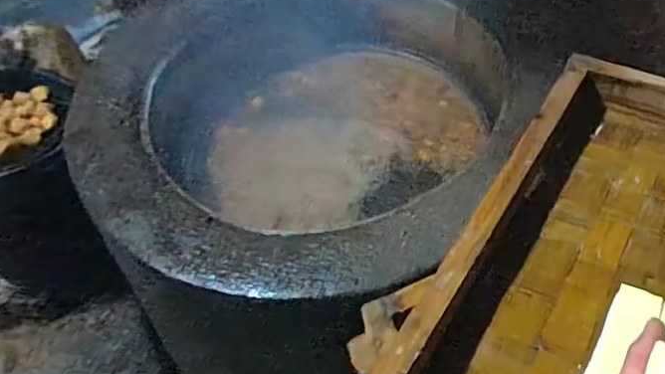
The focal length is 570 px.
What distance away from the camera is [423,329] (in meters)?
0.473

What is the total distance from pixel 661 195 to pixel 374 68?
111.4 cm

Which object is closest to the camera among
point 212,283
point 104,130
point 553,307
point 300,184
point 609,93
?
point 553,307

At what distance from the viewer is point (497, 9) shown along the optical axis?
4.725 ft

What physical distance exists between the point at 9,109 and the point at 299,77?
729 mm

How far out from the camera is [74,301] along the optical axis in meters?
1.868

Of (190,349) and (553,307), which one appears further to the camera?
(190,349)

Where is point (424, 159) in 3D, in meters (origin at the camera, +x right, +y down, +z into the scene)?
(0.235, -0.068, 1.404)

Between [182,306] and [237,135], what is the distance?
1.530 ft

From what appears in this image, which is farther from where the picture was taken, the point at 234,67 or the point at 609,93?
the point at 234,67

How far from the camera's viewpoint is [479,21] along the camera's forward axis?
1469 millimetres

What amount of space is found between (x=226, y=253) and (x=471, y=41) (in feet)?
2.842

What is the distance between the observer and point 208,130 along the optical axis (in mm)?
1478

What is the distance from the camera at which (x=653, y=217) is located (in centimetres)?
53.2

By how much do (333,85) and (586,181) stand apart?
1.093m

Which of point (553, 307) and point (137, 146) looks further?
point (137, 146)

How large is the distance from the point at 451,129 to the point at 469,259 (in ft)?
3.138

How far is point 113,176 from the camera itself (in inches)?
49.34

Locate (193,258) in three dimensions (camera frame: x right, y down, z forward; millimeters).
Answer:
(-232, 124, 1063)

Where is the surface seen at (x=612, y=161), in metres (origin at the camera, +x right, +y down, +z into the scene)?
(0.313, -0.028, 0.594)

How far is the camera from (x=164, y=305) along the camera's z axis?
158.9 centimetres

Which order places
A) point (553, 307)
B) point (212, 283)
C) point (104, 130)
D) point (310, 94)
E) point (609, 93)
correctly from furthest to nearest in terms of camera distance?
point (310, 94) → point (104, 130) → point (212, 283) → point (609, 93) → point (553, 307)

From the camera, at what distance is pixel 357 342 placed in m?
0.590
